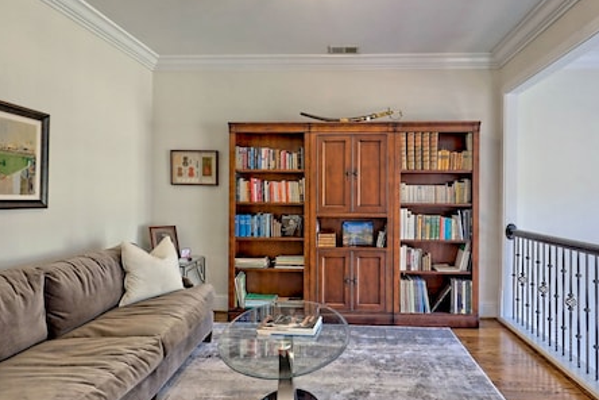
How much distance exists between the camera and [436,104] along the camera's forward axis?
3.93m

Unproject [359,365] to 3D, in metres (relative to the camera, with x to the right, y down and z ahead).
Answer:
(0.42, 1.15, 2.75)

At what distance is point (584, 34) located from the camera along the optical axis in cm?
244

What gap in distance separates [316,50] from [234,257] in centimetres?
216

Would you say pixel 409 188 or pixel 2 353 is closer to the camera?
pixel 2 353

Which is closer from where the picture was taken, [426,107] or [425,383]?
[425,383]

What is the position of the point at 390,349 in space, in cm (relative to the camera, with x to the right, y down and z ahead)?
(71, 116, 304)

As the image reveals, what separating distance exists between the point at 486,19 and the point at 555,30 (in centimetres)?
50

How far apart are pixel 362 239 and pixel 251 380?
168 cm

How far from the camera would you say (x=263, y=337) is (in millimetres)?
2196

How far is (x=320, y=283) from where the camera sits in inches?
145

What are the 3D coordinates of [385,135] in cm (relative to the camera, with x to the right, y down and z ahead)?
(81, -60, 360)

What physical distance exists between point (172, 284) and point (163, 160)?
5.49ft

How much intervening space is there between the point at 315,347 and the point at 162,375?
0.89 meters

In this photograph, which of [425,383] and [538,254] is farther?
[538,254]

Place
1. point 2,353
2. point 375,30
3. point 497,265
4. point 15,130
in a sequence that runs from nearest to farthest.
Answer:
point 2,353 < point 15,130 < point 375,30 < point 497,265

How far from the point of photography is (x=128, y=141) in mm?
3783

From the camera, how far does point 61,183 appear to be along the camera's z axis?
2.91 meters

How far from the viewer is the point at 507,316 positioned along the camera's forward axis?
147 inches

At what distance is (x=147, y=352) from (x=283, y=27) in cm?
262

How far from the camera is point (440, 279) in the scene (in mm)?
3914

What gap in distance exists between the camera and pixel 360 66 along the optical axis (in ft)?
13.0

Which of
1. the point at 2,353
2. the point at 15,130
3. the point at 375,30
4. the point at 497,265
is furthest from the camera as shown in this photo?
the point at 497,265
